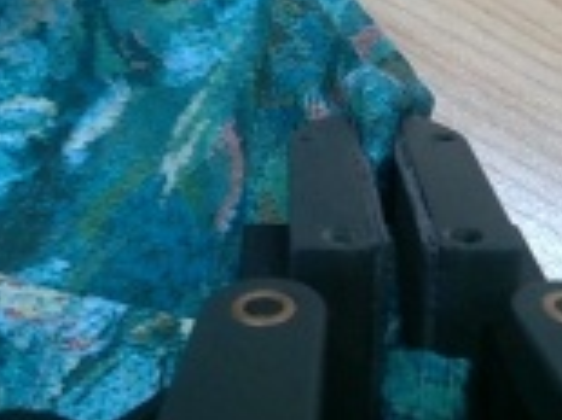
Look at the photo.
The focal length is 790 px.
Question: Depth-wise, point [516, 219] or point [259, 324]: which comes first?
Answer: point [259, 324]

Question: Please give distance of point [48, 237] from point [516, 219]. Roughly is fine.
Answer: about 7 centimeters

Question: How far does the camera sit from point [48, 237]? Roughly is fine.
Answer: about 13 centimeters

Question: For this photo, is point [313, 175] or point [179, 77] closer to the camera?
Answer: point [313, 175]

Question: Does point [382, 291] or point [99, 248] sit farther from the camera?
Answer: point [99, 248]

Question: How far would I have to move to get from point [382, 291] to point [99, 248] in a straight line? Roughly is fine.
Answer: about 6 centimeters

